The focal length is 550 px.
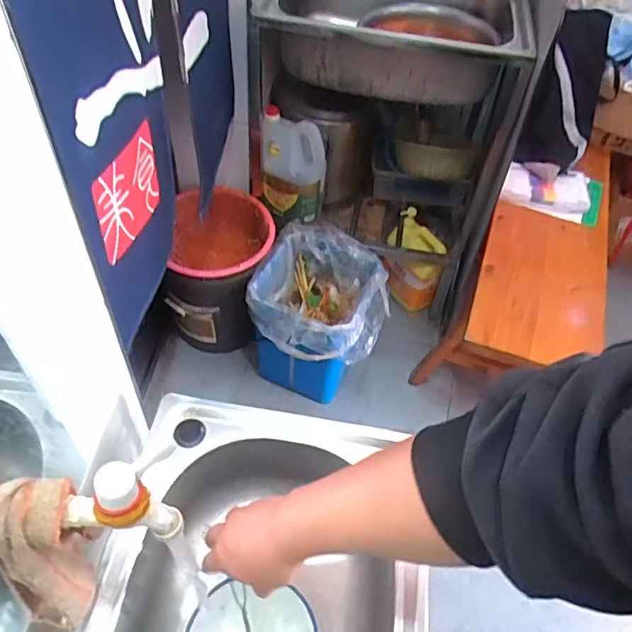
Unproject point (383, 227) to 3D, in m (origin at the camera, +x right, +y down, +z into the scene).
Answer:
(0.198, -0.257, 1.609)

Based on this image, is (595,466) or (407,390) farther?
(407,390)

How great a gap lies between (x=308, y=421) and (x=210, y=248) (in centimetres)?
86.6

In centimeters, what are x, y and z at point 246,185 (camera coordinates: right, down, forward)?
(-18.1, -33.9, 143.0)

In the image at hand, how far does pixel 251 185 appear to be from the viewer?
1.446 meters

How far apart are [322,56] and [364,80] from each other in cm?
10.5

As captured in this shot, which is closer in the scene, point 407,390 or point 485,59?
point 485,59

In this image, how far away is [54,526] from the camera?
1.280ft

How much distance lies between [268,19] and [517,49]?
49.5 cm

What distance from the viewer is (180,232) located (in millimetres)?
1425

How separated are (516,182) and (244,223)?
714 mm

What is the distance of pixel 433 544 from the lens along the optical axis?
1.297ft

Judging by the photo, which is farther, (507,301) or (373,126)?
(373,126)

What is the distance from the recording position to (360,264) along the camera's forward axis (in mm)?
1364

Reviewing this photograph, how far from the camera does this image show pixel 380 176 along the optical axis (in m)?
1.584

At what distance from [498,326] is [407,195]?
52.8 cm

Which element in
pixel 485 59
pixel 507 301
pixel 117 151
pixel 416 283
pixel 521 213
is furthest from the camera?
pixel 416 283

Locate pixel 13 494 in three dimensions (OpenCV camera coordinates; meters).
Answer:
(-0.214, 0.126, 0.389)

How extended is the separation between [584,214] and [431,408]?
65.0 cm

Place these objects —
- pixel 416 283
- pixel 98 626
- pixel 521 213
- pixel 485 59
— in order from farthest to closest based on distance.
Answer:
pixel 416 283 > pixel 521 213 > pixel 485 59 > pixel 98 626

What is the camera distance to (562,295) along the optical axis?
4.212 feet

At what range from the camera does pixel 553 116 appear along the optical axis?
1404 mm

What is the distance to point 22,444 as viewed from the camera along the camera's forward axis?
2.457ft
